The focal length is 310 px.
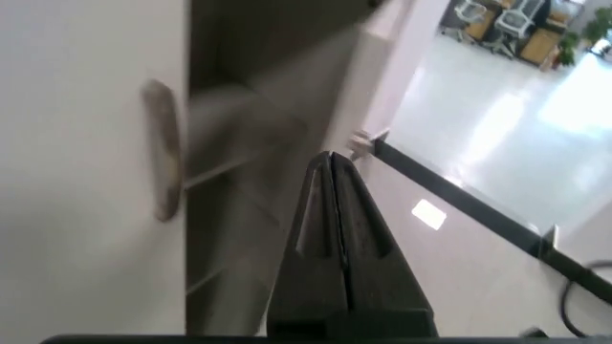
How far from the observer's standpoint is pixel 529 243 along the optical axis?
1.382 meters

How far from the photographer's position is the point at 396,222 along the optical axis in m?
1.281

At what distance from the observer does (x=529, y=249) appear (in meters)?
1.362

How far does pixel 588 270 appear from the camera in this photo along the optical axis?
1.162 meters

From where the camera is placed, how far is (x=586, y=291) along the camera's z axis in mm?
1185
